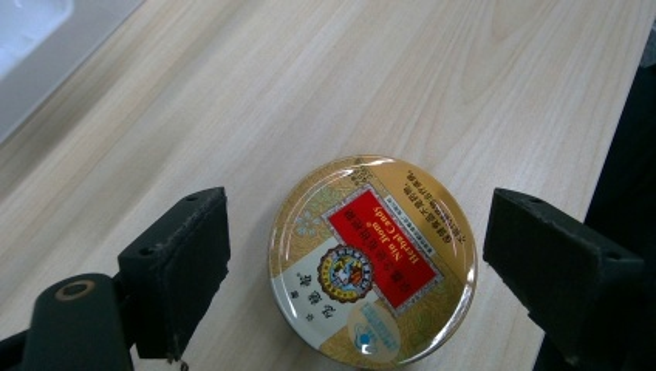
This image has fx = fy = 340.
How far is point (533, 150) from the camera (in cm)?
15.4
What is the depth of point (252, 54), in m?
0.160
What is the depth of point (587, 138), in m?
0.158
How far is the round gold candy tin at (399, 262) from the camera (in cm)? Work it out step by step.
Physical span: about 6.8 cm
Edges: (269, 262), (475, 262)
Span in pixels = 475 - 269 = 206 px
Depth = focal length * physical span / span in pixels = 340 * 6.8 / 206 = 11.2 cm
